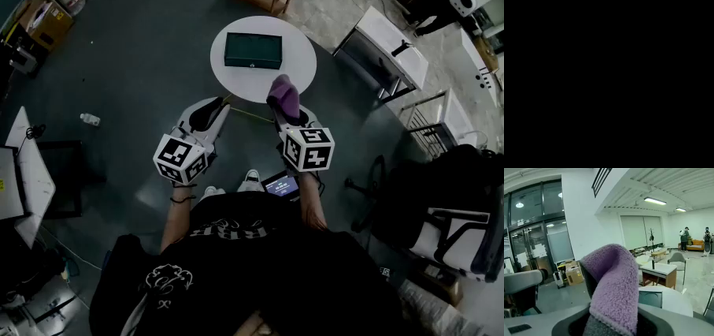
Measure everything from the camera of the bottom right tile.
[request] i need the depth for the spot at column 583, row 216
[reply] It's 3348mm away.
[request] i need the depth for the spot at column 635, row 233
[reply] It's 4547mm away.
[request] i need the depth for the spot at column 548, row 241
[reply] It's 3122mm away.
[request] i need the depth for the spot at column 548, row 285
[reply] It's 2848mm away.
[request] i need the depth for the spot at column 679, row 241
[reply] It's 4591mm away.
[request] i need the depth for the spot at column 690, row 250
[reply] It's 4035mm away.
